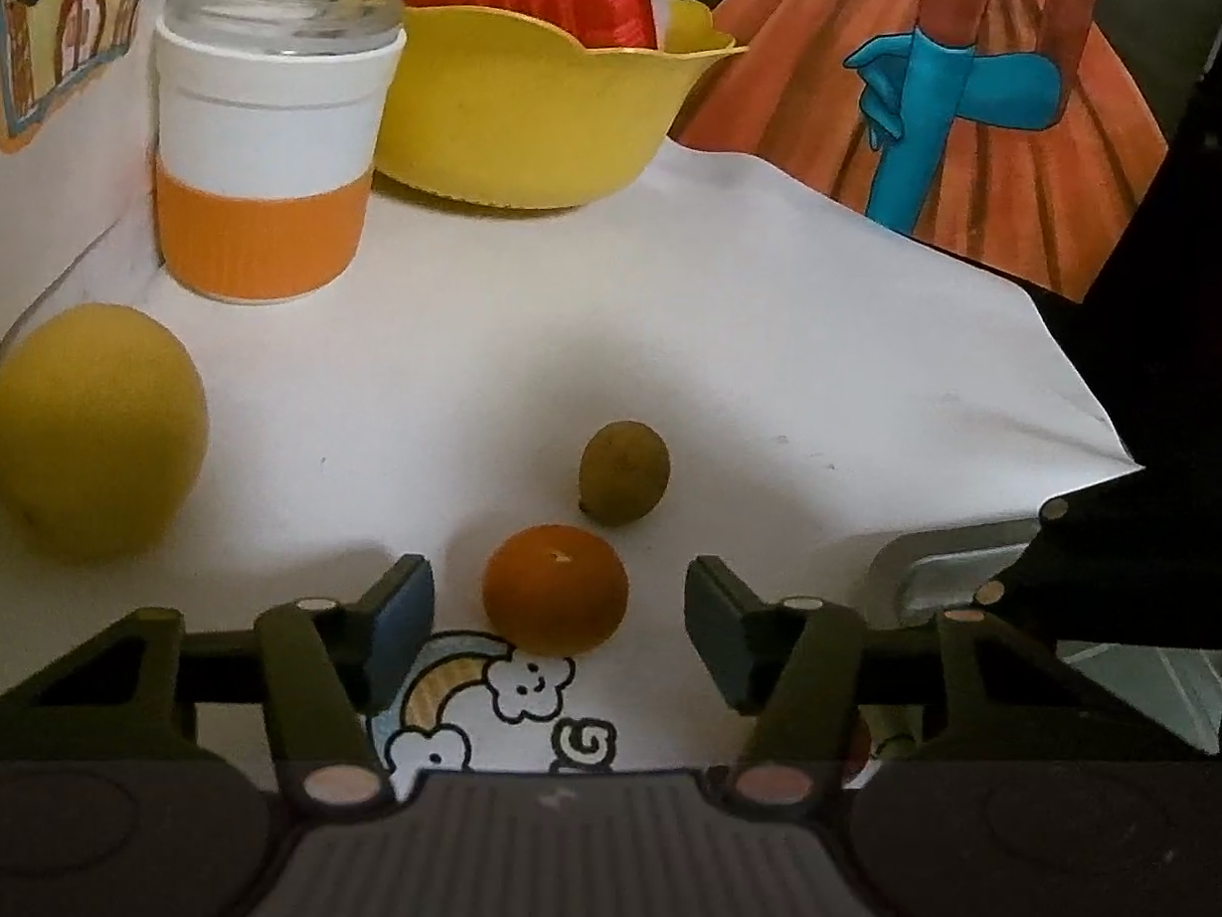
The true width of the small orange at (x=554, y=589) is 0.03 m.
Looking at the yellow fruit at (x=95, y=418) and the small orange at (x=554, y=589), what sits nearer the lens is the yellow fruit.
